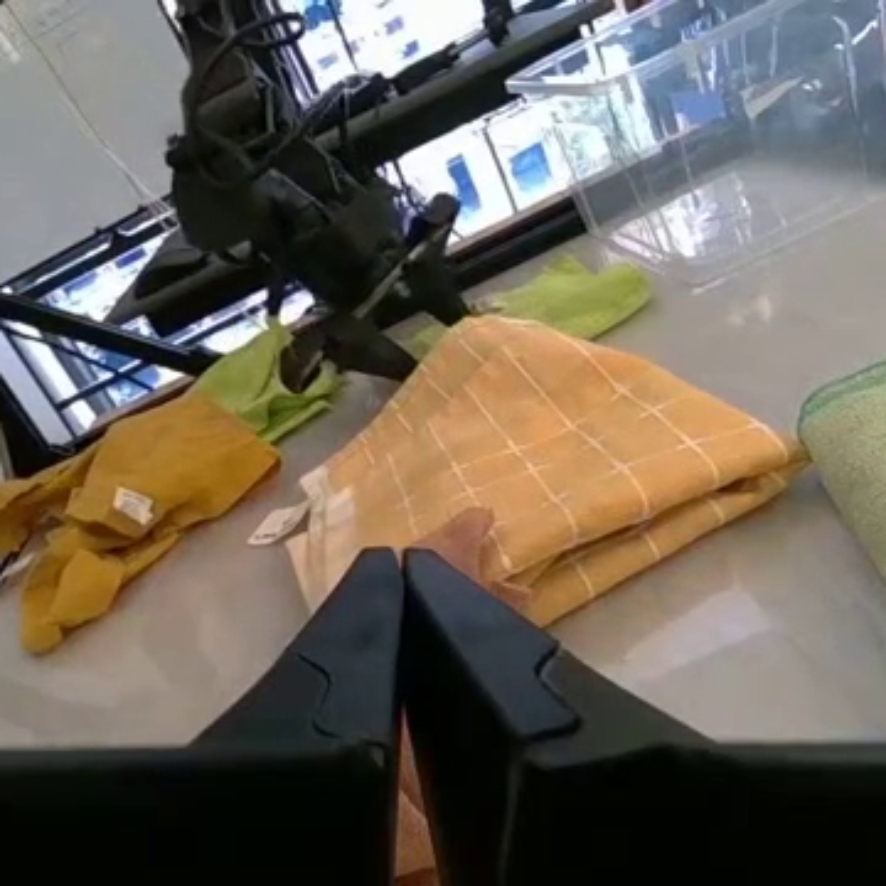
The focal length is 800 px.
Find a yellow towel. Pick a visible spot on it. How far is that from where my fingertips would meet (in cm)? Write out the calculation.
Where the fingertips would meet: at (407, 582), depth ~ 10.9 cm
Yellow towel: at (542, 429), depth ~ 37.9 cm
Ahead = object depth - fingertip depth = 37.9 - 10.9 = 27.0 cm
Right of the fingertips ~ 9.0 cm
Down from the fingertips ~ -2.6 cm
Straight-line distance = sqrt(ahead**2 + right**2 + down**2) = sqrt(27.0**2 + 9.0**2 + (-2.6)**2) = 28.6 cm
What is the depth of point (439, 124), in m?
1.011
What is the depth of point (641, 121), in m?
0.490
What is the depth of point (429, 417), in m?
0.447
